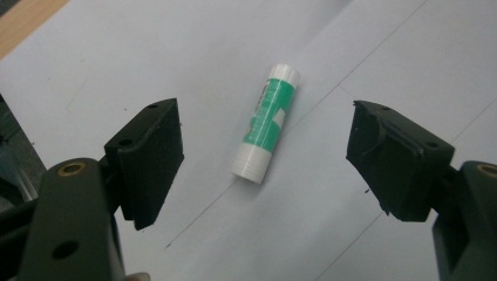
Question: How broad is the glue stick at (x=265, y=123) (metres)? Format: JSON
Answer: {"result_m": 0.024}

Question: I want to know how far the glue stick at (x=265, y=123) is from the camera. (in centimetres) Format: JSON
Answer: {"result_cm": 19.4}

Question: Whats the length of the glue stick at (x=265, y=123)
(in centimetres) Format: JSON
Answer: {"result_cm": 9.5}

